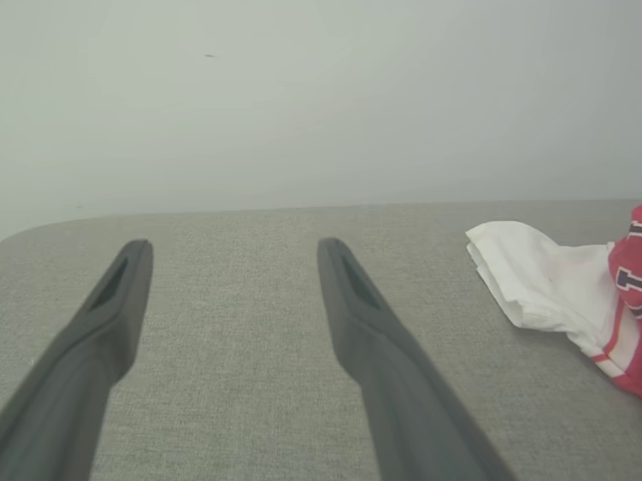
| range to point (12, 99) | 0.585 metres |
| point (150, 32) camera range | 0.552 metres |
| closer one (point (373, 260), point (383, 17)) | point (373, 260) |
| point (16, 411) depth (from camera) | 0.056 metres |
